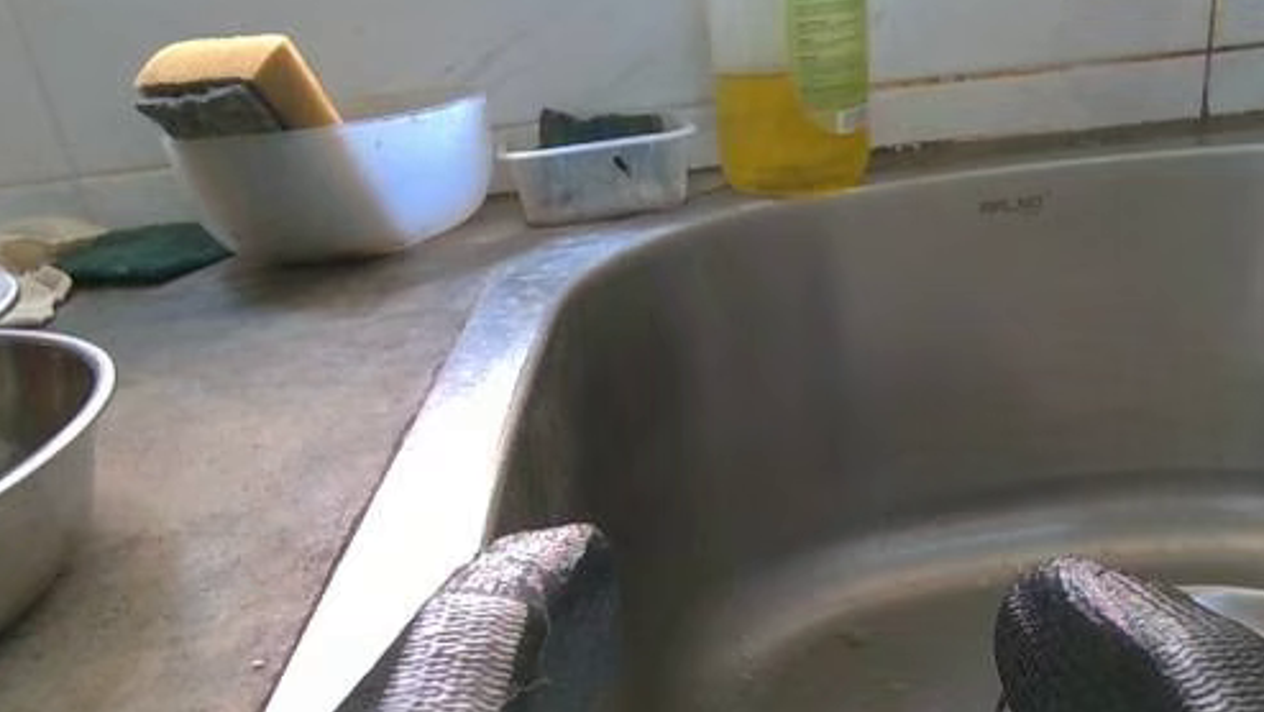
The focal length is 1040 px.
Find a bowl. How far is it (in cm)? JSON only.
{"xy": [364, 188], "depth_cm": 41.1}
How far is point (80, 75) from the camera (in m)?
0.497
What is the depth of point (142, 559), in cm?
21.2
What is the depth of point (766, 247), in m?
0.468
